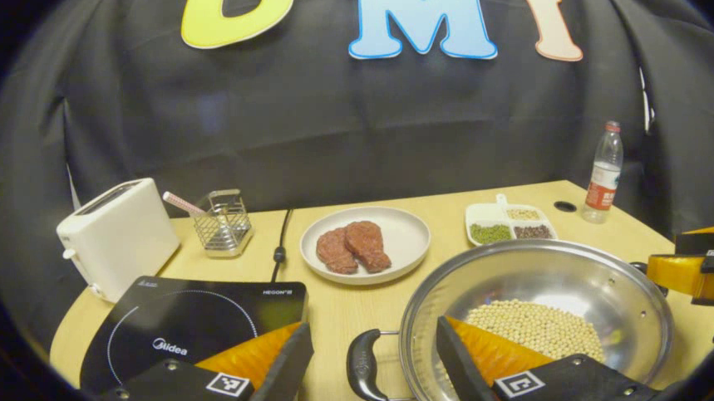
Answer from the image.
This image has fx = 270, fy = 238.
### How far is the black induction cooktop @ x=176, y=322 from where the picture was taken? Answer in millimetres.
236 mm

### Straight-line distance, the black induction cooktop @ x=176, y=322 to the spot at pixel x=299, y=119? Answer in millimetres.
509 mm

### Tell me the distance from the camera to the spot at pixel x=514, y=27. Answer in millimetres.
451 mm

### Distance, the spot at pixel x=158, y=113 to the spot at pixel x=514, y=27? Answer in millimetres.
953 mm

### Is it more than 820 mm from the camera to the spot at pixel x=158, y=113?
No

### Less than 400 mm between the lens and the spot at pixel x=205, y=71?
No

